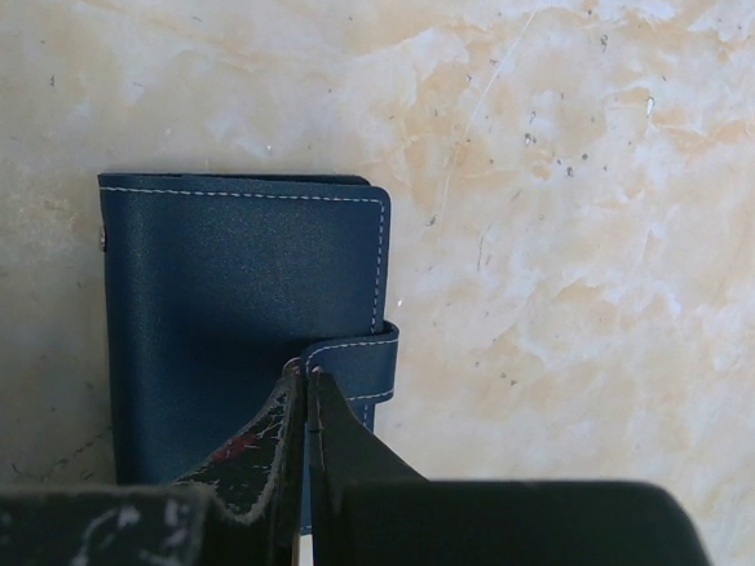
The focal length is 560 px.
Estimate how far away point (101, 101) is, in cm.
13.9
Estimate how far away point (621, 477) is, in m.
0.232
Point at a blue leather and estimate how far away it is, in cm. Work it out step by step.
Location: (246, 268)
Edge pixels: (108, 329), (383, 315)
Size in pixels = √((383 − 108)² + (329 − 315)²) = 275 px
Real size ≈ 7.5 cm
Distance from the camera = focal length × real size ÷ size in pixels = 560 × 7.5 ÷ 275 = 15.3 cm
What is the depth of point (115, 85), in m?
0.139
